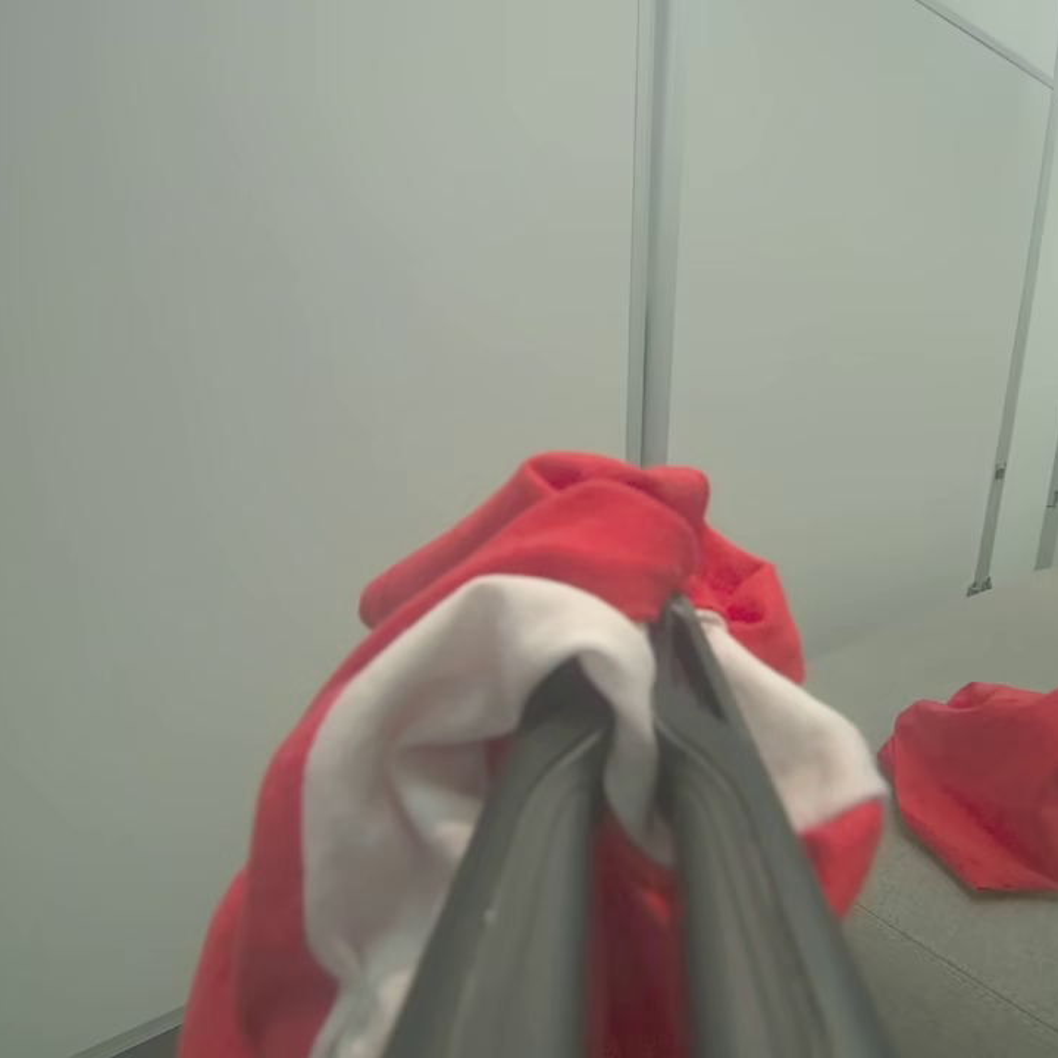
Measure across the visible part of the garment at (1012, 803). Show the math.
Actual size: about 12.3 cm
Endpoints: (1012, 688), (1012, 889)
Size in the image = 889 - 688 = 201 px
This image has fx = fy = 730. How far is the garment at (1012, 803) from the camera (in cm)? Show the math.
Depth = focal length * actual size / size in the image = 730 * 12.3 / 201 = 44.7 cm
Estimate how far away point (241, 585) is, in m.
0.616
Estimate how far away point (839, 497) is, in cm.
120.8
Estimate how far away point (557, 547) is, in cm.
8.5
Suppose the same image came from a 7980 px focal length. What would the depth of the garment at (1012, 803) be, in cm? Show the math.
Depth = focal length * actual size / size in the image = 7980 * 12.3 / 201 = 488.3 cm
